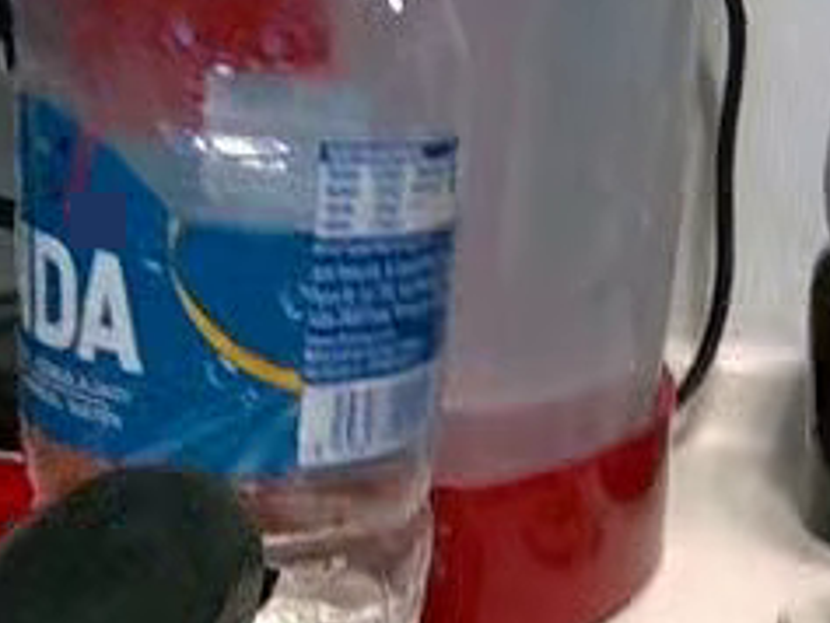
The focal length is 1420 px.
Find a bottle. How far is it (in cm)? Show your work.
Pixel: (236, 33)
Edges: (22, 183), (453, 183)
Apparent span = 453 - 22 = 431 px
Real span ≈ 5.8 cm
Depth = focal length · real span / apparent span = 1420 · 5.8 / 431 = 19.1 cm
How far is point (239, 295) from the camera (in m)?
0.186
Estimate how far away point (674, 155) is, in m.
0.388
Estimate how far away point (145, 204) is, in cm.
18.2
